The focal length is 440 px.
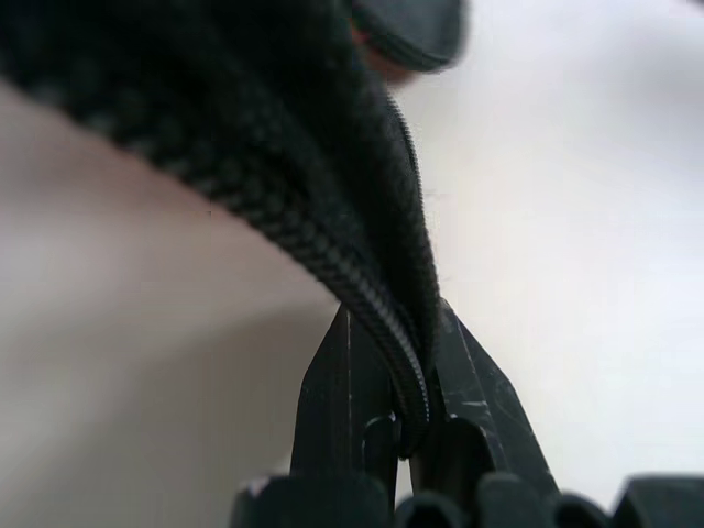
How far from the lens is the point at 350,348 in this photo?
0.07m

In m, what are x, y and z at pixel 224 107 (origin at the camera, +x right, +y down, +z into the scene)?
(-0.012, -0.014, 0.039)

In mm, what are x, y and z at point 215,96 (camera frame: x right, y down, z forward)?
(-12, -15, 38)

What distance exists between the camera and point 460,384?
0.205 ft

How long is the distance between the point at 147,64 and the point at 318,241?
2.5 centimetres

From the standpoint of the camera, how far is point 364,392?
0.06m

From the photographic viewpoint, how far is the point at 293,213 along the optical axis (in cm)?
4.7

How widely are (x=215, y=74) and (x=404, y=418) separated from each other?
50mm

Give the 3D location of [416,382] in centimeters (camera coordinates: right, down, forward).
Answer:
(0.9, 1.6, 6.0)

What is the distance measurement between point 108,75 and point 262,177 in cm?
1.6

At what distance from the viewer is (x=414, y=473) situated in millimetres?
68

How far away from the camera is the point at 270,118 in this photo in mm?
43

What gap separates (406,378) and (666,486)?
0.109ft

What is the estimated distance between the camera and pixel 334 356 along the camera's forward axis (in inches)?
2.74

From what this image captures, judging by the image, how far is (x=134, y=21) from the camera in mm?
34

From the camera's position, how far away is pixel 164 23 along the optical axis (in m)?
0.04

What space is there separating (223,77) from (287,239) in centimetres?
1.8

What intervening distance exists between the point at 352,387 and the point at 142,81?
1.84 inches
